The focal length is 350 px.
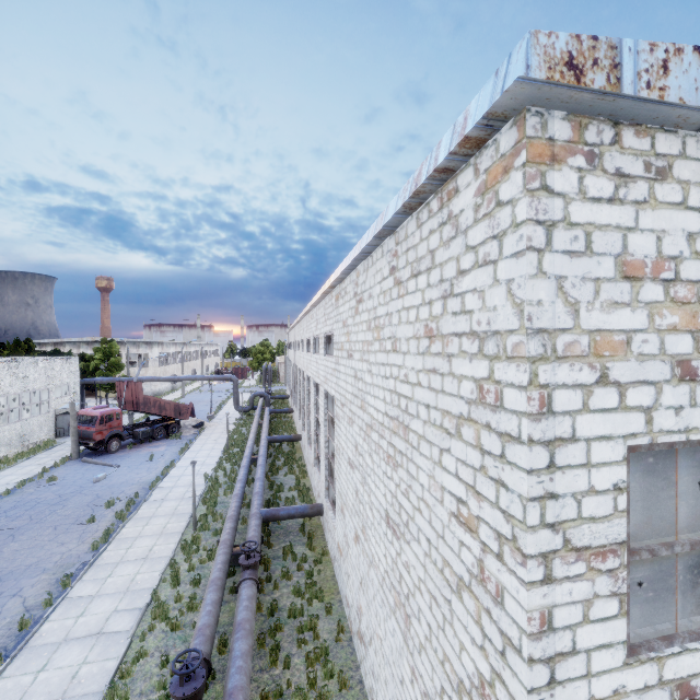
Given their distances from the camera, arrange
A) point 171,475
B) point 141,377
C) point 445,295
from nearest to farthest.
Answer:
point 445,295, point 171,475, point 141,377

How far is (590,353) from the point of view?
328 centimetres

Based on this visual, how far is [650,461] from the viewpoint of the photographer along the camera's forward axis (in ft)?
40.7

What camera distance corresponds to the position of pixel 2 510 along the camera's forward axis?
19297 millimetres

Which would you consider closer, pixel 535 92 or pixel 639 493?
pixel 535 92

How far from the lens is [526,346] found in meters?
3.14

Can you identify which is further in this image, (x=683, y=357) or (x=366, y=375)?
(x=366, y=375)

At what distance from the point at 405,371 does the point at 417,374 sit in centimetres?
52

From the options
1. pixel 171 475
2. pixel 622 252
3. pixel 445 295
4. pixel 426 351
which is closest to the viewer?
pixel 622 252

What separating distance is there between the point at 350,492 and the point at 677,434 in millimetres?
8583

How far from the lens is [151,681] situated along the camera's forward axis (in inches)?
367

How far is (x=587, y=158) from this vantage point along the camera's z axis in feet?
10.7

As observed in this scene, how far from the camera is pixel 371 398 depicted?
822 centimetres

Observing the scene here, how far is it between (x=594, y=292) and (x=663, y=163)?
1523 mm

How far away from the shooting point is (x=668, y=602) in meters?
5.65

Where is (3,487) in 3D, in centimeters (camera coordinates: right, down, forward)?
(-2225, 882, 2250)

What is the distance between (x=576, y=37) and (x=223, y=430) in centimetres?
3921

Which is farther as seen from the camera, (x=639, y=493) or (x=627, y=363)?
(x=639, y=493)

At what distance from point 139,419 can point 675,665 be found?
159 ft

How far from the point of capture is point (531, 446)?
3158mm

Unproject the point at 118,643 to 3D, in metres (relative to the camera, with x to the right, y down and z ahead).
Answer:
(-6.96, 8.83, 10.52)

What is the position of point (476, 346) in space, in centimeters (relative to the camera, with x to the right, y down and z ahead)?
(141, -4, 392)

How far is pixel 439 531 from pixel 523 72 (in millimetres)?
5160
